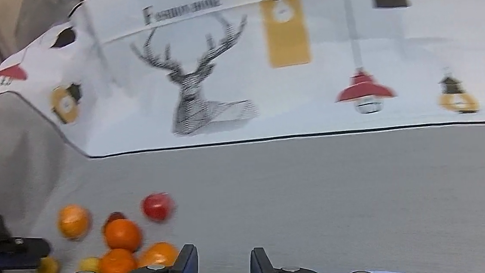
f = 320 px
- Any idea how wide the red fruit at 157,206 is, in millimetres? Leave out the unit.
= 34
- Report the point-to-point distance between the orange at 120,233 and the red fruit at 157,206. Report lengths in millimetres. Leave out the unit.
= 49
